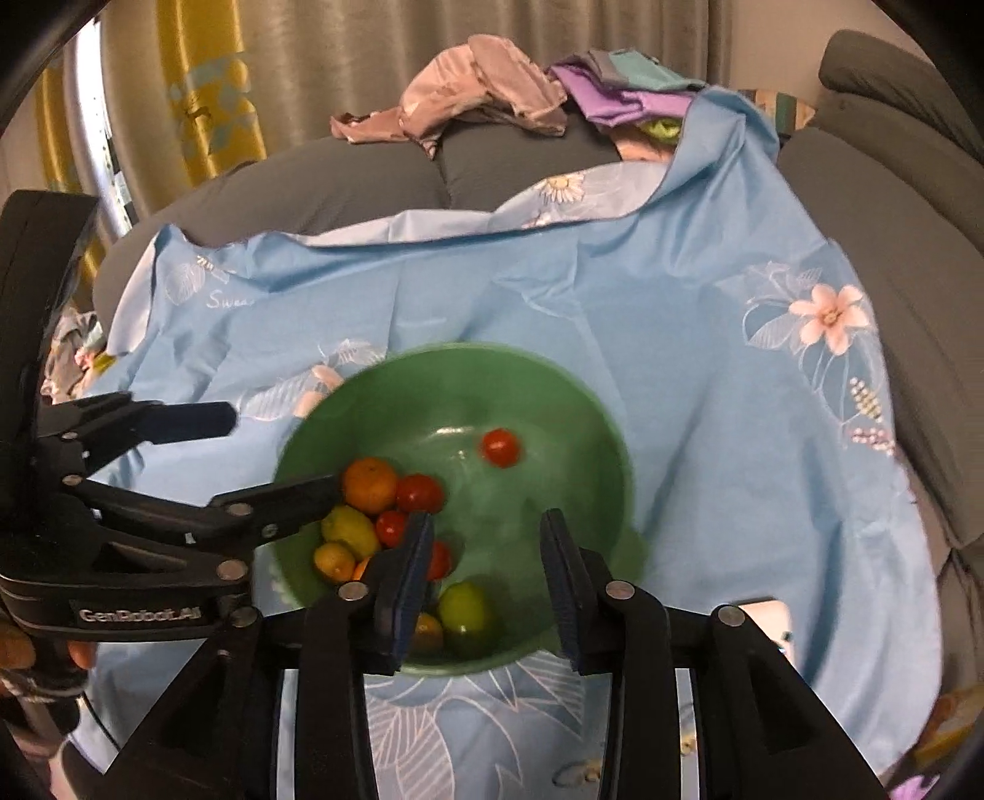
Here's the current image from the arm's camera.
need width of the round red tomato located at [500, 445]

2.7cm

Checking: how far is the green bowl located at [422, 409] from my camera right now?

27.6cm

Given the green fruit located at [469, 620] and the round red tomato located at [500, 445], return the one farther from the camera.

the round red tomato

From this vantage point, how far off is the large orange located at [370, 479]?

24.3cm

